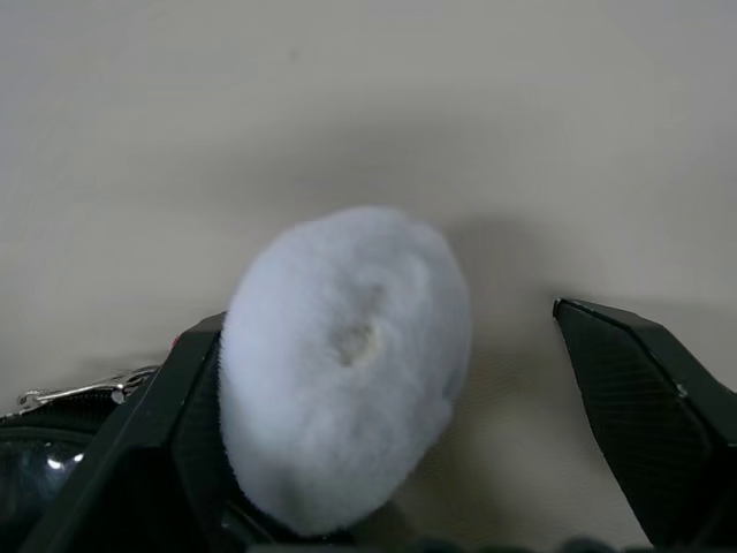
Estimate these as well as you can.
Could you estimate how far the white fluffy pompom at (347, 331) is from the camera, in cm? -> 6.8
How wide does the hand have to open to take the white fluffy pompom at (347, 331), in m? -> 0.040
